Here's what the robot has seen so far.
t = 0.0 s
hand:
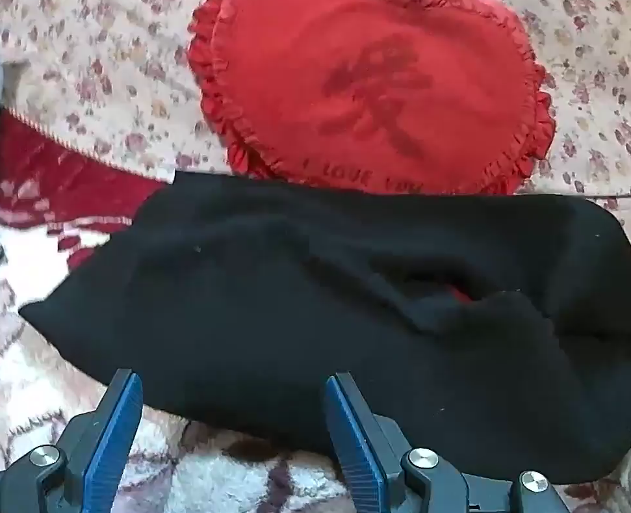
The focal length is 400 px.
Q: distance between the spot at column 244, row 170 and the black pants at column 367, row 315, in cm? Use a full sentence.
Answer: Between the spot at column 244, row 170 and the black pants at column 367, row 315, the distance is 28.8 centimeters.
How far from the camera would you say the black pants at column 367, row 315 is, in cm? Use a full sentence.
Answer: The distance from the camera to the black pants at column 367, row 315 comes out to 25.1 centimeters.
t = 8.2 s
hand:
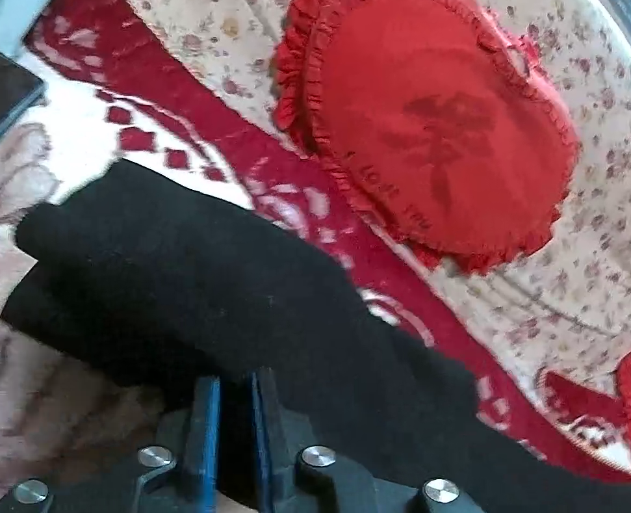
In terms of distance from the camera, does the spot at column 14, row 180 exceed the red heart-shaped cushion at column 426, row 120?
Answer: no
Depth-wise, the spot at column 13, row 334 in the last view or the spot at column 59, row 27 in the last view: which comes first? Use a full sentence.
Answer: Between the spot at column 13, row 334 in the last view and the spot at column 59, row 27 in the last view, the one that comes first in depth is the spot at column 13, row 334 in the last view.
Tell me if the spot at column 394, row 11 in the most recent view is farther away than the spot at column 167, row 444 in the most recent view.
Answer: yes
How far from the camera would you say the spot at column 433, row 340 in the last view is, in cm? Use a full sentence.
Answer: The spot at column 433, row 340 in the last view is at a depth of 35.0 centimeters.
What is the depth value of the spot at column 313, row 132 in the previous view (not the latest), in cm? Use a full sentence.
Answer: The spot at column 313, row 132 in the previous view (not the latest) has a depth from the camera of 40.0 centimeters.
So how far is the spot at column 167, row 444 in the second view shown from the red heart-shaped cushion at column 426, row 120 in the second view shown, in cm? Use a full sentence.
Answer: The direct distance between the spot at column 167, row 444 in the second view shown and the red heart-shaped cushion at column 426, row 120 in the second view shown works out to 40.2 centimeters.
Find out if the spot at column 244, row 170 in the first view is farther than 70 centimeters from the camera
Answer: no
